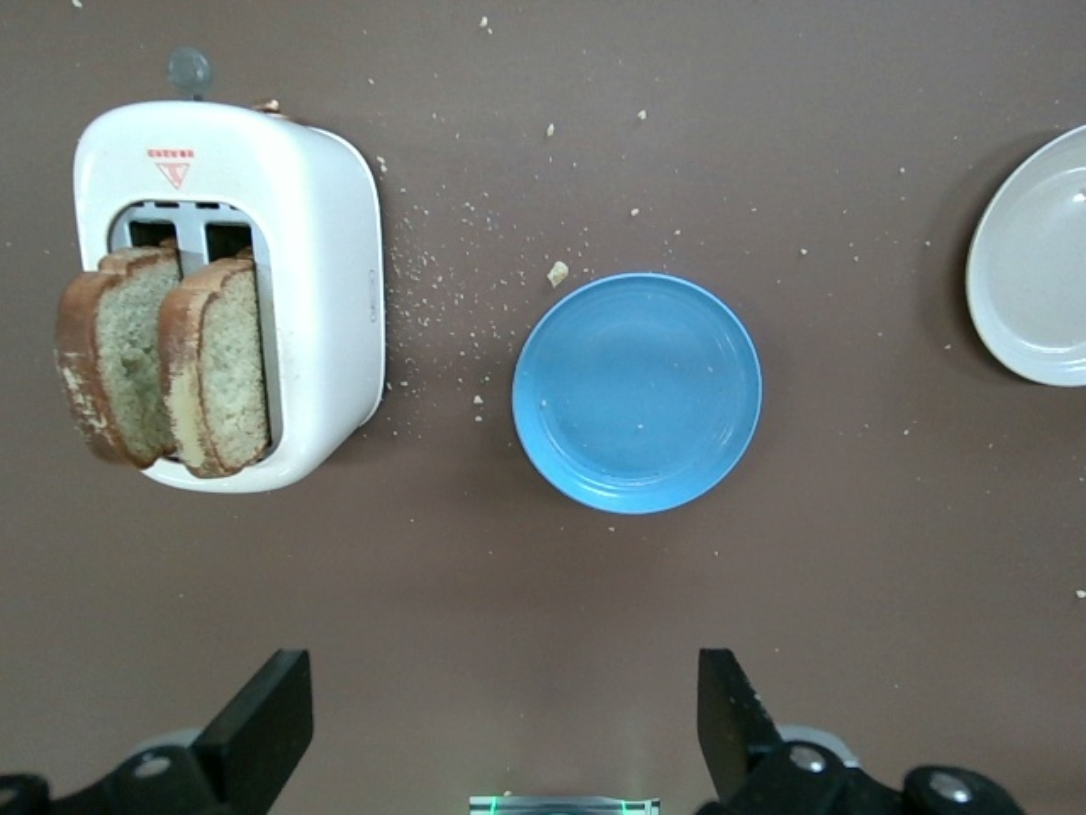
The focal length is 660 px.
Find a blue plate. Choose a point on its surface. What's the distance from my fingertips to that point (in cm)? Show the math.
Where the fingertips would meet: at (507, 663), depth ~ 16.4 cm
Blue plate: at (637, 393), depth ~ 53.7 cm
Forward = object depth - fingertip depth = 53.7 - 16.4 = 37.3 cm
Right of the fingertips ~ 8.3 cm
Down from the fingertips ~ -8.0 cm
Straight-line distance = sqrt(forward**2 + right**2 + down**2) = sqrt(37.3**2 + 8.3**2 + (-8.0)**2) = 39.0 cm
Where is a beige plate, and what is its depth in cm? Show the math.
Location: (1039, 265)
Edges: (1025, 160), (1025, 377)
Size in pixels = 377 - 160 = 217 px
Physical size ~ 16.5 cm
Distance from the camera = focal length * physical size / size in pixels = 660 * 16.5 / 217 = 50.2 cm
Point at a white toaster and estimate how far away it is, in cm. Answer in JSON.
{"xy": [324, 306], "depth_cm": 38.3}
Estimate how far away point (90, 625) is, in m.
0.608
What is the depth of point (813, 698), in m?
0.632
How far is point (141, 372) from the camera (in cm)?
33.4
